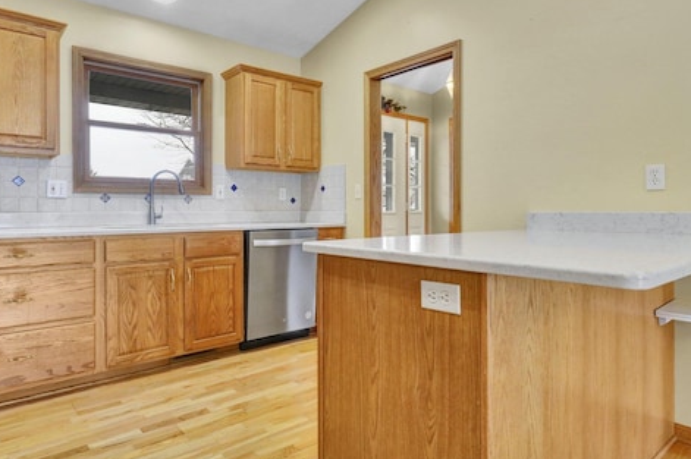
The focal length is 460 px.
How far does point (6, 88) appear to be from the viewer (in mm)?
2441

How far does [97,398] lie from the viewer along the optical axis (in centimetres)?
244

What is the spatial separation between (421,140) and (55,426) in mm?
5052

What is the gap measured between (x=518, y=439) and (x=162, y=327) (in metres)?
2.28

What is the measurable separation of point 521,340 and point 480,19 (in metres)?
2.29

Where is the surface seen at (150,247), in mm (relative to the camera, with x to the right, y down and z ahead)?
(-1201, 105, 2771)

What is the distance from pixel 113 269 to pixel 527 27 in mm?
2746

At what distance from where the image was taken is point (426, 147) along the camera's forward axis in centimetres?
613

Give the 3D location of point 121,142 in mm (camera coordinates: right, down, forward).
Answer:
(-1634, -632, 3232)

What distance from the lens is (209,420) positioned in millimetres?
2187

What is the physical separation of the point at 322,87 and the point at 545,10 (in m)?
1.99

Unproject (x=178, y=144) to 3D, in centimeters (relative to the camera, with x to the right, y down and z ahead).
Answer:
(-132, -67, 352)

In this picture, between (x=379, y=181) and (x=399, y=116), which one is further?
(x=399, y=116)

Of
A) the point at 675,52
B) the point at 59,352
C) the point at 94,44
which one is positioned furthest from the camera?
the point at 94,44

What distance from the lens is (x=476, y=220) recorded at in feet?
9.39

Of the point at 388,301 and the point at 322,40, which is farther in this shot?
the point at 322,40

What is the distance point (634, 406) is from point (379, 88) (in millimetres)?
2690

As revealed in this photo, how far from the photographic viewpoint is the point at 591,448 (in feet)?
4.92

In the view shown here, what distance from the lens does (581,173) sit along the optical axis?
2365 mm

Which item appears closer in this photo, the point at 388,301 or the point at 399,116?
the point at 388,301

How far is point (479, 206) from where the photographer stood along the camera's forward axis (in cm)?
284

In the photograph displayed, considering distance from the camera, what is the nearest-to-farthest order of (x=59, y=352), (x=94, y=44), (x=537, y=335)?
1. (x=537, y=335)
2. (x=59, y=352)
3. (x=94, y=44)

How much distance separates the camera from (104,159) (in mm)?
3156
